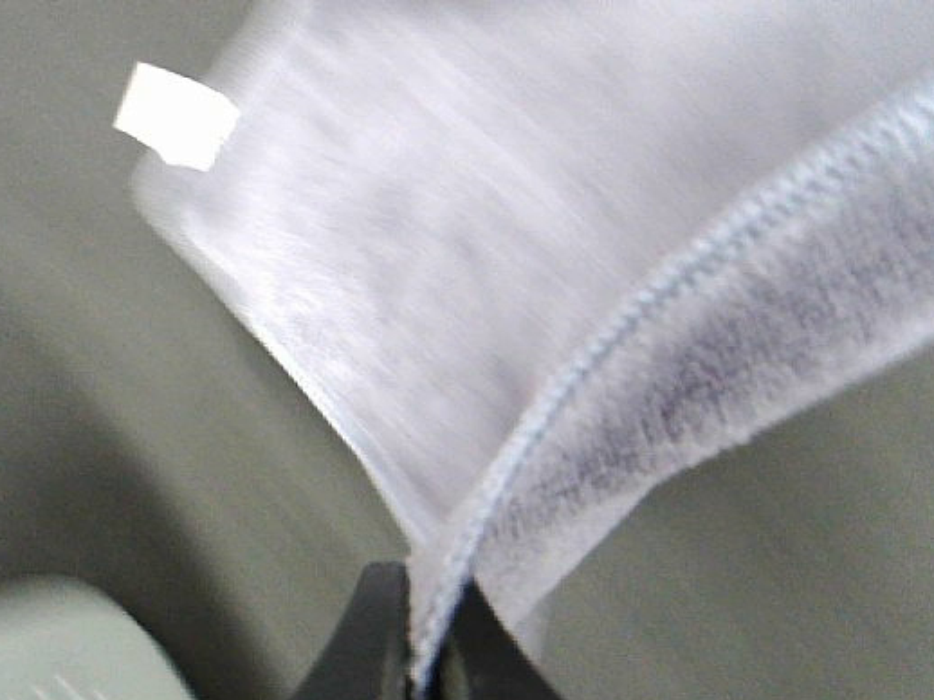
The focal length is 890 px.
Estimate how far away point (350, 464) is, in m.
0.312
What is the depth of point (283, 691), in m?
0.326
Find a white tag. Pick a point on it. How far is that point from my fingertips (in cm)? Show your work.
Where the fingertips would meet: at (407, 627), depth ≈ 12.1 cm
White tag: at (179, 112), depth ≈ 32.2 cm
Ahead = object depth − fingertip depth = 32.2 − 12.1 = 20.1 cm
Right of the fingertips ≈ -8.2 cm
Down from the fingertips ≈ -13.3 cm
Distance = √(ahead² + right² + down²) = √(20.1² + (-8.2)² + (-13.3)²) = 25.5 cm
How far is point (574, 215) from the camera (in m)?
0.281
